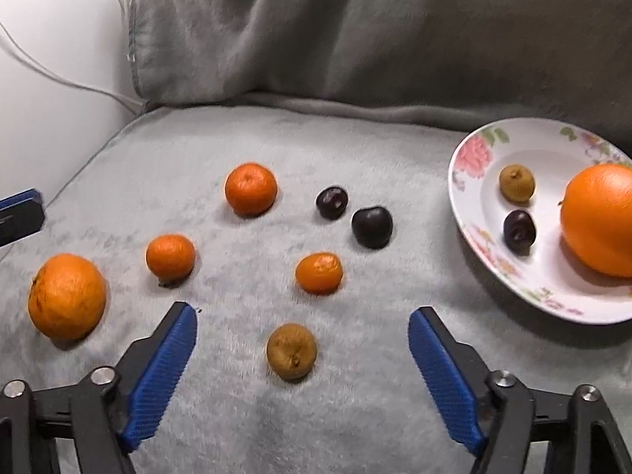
Grasp planning: width of the brown fruit? (in inches) Roughly is fine. Tell me briefly.
Answer:
Edge to edge, the brown fruit spans 1 inch.
If you measured straight from the brown fruit located at (291, 350) to the floral plate located at (477, 227) with a ruler, what would you get? (in inches) Roughly is fine. Answer in a sentence.
Answer:
A string stretched from the brown fruit to the floral plate would measure 5 inches.
distance camera the floral plate
(in inches) Roughly is fine. Answer in a sentence.
Answer:
In this image, the depth of the floral plate is roughly 7 inches.
